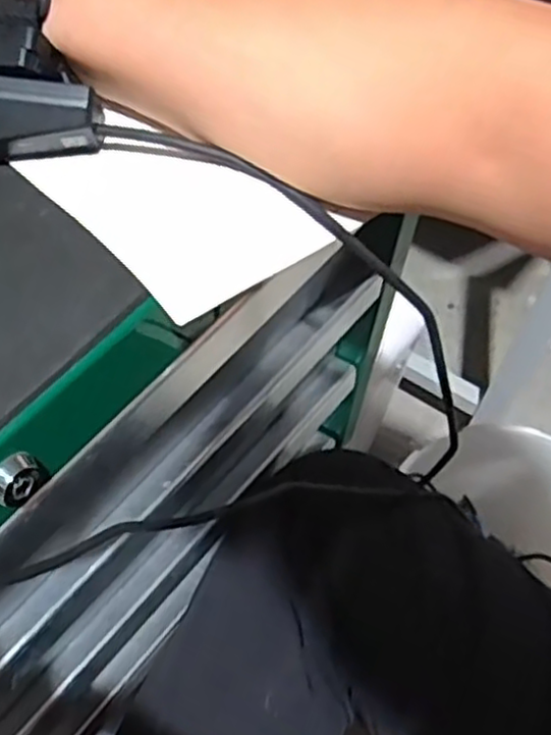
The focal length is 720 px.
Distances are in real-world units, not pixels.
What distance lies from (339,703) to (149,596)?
0.142 meters

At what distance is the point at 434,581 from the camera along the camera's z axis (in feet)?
1.595

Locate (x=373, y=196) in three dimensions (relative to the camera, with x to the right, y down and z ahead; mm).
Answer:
(36, -67, 309)

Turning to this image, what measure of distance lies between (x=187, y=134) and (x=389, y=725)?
0.379m

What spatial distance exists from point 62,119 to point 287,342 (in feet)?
0.682

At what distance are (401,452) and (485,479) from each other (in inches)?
13.27

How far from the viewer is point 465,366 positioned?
1.177 m

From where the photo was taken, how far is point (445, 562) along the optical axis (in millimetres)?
486

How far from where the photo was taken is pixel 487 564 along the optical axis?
0.496m

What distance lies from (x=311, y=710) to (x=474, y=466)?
0.583m

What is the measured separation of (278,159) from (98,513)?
0.658 feet

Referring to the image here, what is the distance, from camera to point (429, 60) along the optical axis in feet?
0.908

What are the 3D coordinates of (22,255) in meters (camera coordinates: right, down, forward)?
(-0.102, -0.044, 0.283)

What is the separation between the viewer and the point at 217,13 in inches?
11.27

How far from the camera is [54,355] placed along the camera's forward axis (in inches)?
9.95

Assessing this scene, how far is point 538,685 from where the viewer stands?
0.474 m

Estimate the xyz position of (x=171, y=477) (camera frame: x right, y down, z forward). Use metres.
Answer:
(-0.060, 0.063, 0.401)

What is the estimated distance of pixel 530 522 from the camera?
1.006 meters
